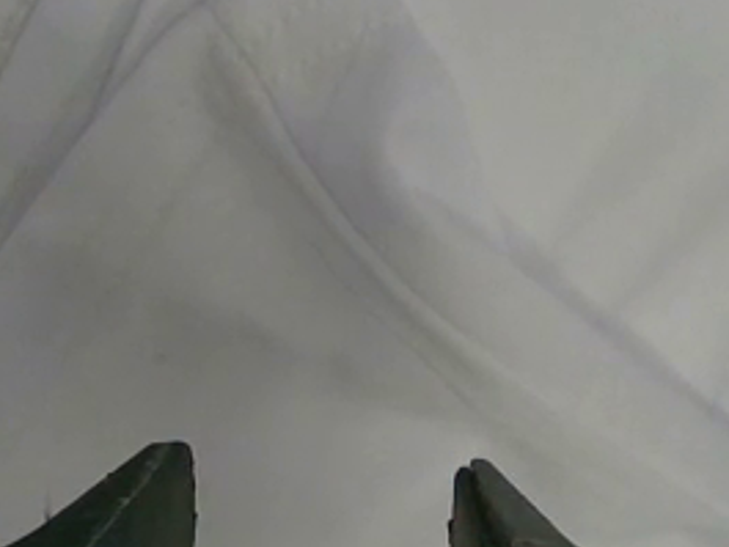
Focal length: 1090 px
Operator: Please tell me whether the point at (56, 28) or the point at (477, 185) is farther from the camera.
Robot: the point at (477, 185)
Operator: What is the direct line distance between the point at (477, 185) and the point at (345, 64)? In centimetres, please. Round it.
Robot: 4 cm
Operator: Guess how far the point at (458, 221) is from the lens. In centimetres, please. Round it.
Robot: 21 cm
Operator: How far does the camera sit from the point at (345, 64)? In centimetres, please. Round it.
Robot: 19 cm
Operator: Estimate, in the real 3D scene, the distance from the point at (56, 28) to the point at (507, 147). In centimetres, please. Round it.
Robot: 8 cm
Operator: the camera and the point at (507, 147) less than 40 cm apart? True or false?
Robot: true
